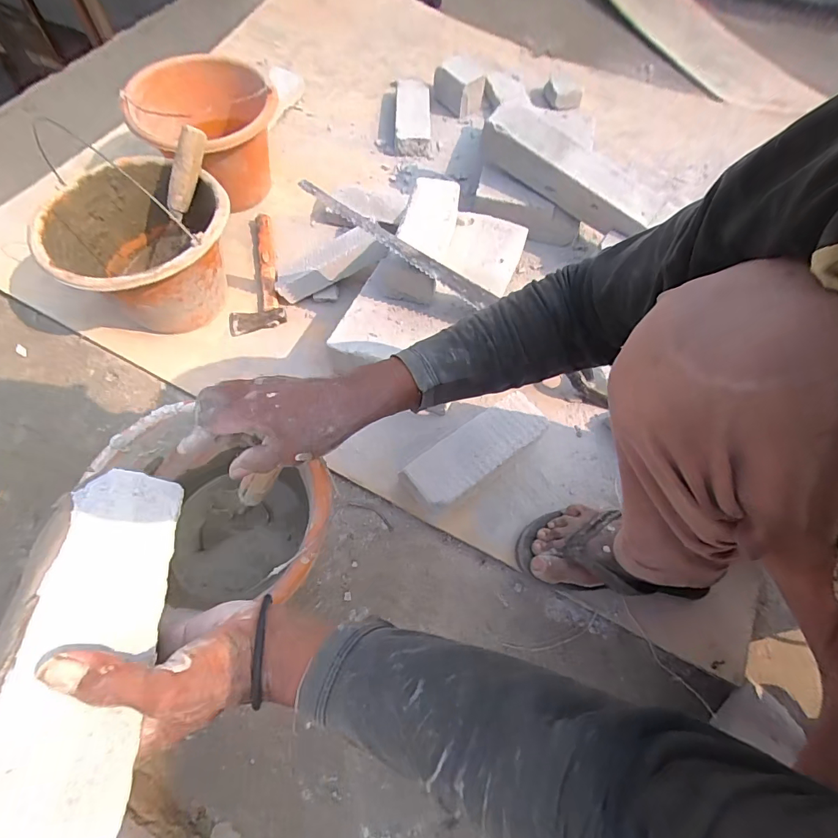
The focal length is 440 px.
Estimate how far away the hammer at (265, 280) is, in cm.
77.7
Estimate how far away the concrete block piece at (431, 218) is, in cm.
68.6
